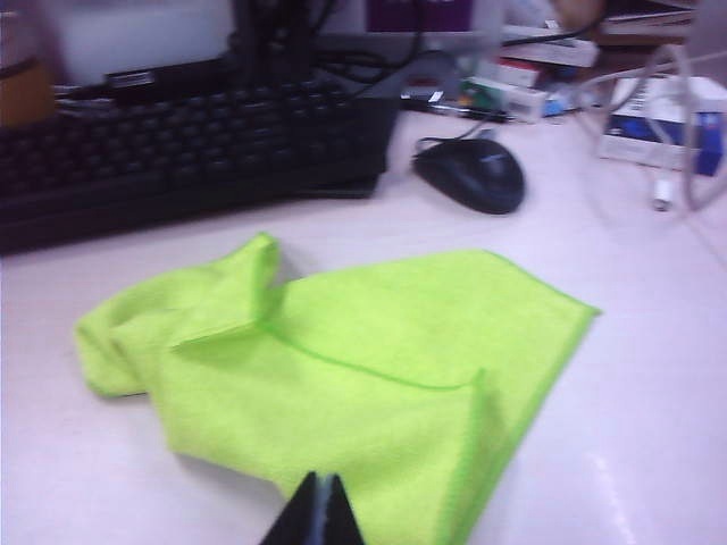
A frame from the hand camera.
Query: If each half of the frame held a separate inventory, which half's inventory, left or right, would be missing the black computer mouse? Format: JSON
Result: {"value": "left"}
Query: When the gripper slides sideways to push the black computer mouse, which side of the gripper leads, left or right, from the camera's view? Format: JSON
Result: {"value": "right"}
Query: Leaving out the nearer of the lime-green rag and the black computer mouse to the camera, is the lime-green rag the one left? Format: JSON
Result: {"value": "no"}
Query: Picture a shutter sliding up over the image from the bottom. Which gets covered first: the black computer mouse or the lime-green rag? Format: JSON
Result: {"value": "the lime-green rag"}
